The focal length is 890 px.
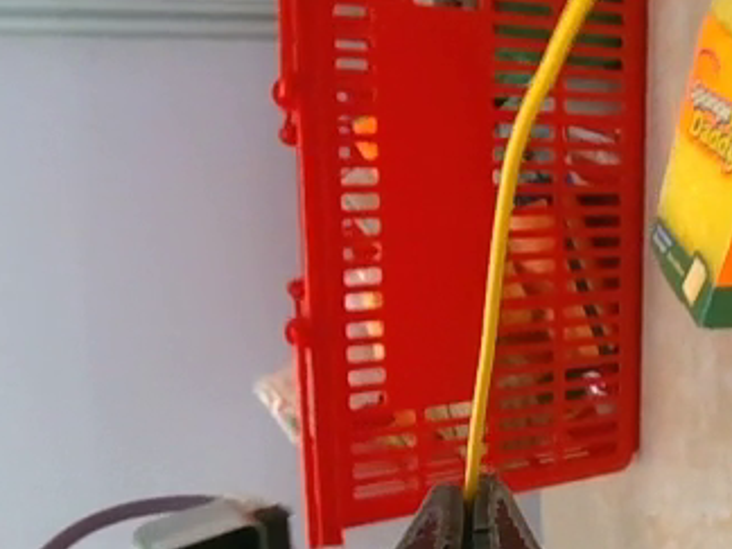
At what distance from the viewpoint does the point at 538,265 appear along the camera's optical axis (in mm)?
594

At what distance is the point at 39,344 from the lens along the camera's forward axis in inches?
36.96

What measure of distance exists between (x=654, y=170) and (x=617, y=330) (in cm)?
11.3

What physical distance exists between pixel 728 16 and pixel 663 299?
0.867 ft

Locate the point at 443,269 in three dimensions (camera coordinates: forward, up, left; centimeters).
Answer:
(58.0, 0.2, -5.2)

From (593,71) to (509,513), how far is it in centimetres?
51.9

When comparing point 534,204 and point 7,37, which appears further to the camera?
point 7,37

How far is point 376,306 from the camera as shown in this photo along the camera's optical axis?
1.894ft

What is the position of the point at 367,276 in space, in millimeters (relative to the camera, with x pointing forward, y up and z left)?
(578, -2, -2)

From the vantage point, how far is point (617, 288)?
60.6 centimetres

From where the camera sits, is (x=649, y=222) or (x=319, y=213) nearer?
(x=319, y=213)

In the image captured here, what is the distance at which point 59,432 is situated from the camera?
0.936 m

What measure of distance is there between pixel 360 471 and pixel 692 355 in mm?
228

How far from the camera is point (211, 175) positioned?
0.958m

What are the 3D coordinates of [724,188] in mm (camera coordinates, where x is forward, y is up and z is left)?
(350, 36, -146)

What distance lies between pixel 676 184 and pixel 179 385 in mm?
660

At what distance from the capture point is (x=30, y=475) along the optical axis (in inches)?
36.70

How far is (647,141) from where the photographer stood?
602mm

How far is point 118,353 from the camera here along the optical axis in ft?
3.095

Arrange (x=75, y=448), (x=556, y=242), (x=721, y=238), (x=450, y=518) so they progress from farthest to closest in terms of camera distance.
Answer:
(x=75, y=448)
(x=556, y=242)
(x=721, y=238)
(x=450, y=518)

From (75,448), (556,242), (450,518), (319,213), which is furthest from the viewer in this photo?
(75,448)

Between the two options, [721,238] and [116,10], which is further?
[116,10]

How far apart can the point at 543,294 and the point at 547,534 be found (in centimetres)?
38.9
